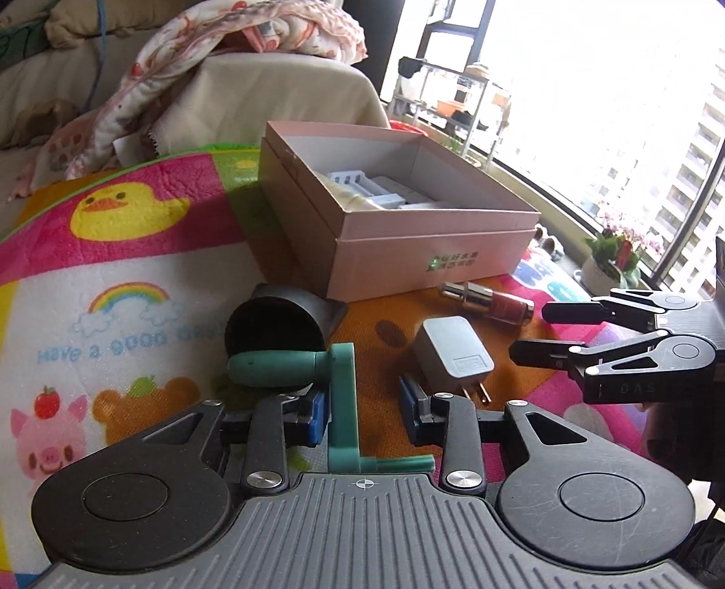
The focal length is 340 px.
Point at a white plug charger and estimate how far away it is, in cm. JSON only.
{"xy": [453, 358], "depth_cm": 17.8}
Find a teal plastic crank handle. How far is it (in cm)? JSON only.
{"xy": [342, 399], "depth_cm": 11.2}
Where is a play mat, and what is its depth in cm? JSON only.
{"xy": [113, 272], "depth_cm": 18.8}
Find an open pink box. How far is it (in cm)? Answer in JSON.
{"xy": [422, 254], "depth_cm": 22.0}
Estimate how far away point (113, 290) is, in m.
0.18
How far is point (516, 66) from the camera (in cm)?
190.8
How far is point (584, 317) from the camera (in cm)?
23.0
